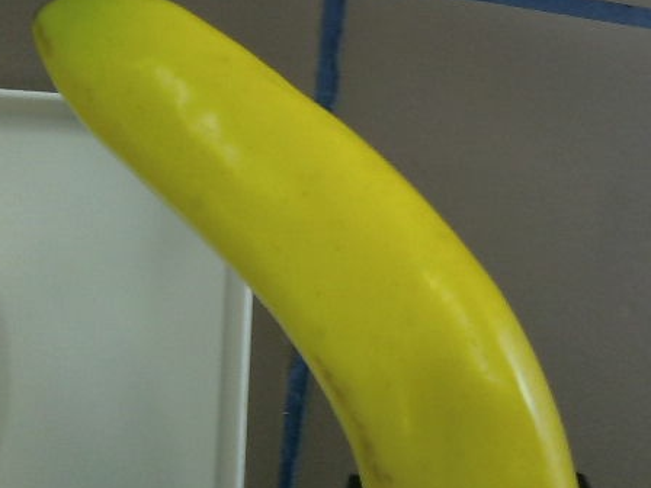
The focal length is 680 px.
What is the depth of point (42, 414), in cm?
25.3
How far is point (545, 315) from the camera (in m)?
0.297
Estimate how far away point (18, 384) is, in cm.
25.2
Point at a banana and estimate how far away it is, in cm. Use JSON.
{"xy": [416, 350], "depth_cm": 11.5}
